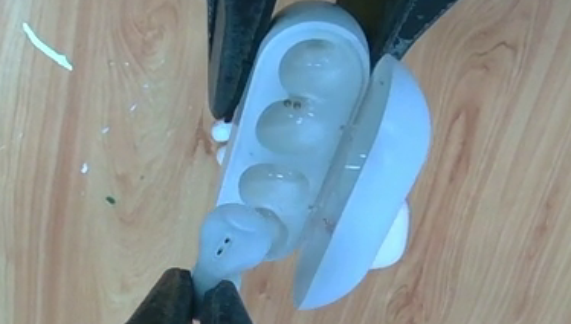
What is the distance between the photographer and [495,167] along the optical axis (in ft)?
1.42

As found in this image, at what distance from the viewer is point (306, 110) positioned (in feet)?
0.48

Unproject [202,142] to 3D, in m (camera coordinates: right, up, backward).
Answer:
(-0.050, 0.011, -0.387)

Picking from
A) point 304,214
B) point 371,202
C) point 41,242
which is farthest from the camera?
point 41,242

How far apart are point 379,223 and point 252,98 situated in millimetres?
38

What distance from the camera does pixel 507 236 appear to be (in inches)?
17.95

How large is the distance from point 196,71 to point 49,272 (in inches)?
6.19

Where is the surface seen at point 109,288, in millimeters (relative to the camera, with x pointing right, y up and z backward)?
(-114, -81, -409)

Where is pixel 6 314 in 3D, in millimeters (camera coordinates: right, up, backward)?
(-179, -98, -401)

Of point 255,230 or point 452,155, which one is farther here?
point 452,155

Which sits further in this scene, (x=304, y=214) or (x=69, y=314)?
(x=69, y=314)

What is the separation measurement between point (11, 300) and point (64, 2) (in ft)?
0.62

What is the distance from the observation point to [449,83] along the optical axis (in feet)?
1.33

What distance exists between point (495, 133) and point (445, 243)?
0.08m

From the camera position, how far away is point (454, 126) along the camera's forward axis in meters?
0.42

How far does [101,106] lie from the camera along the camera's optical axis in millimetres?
366

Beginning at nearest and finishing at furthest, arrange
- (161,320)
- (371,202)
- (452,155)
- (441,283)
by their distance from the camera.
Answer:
(161,320)
(371,202)
(452,155)
(441,283)

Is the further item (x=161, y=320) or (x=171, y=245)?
(x=171, y=245)

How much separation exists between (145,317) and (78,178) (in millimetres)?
284

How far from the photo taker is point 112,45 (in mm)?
355

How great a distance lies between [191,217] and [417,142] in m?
0.28

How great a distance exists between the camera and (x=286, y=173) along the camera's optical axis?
0.15 m

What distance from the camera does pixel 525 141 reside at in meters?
0.43
